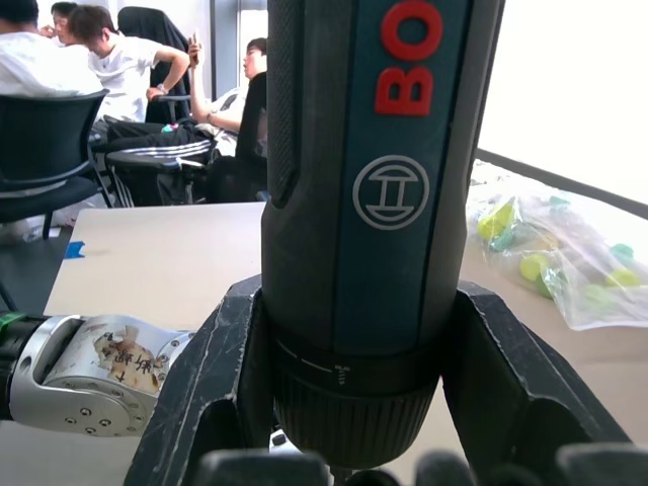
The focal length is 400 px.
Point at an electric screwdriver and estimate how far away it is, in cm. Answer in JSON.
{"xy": [377, 110], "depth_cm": 5.7}
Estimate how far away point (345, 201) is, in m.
0.060
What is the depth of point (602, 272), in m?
0.454
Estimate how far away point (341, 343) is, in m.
0.069
